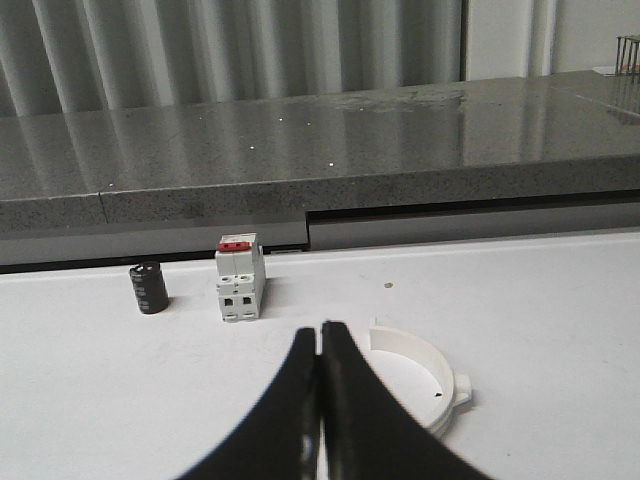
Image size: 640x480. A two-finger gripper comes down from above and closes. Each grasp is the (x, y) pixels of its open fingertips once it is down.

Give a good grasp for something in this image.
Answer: [[412, 369], [449, 360]]

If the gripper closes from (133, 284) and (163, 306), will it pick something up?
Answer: Yes

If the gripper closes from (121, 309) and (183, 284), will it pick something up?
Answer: Yes

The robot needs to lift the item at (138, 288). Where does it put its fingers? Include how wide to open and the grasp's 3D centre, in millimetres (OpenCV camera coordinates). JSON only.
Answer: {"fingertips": [[130, 285], [172, 302]], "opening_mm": 69, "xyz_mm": [-170, 67, 505]}

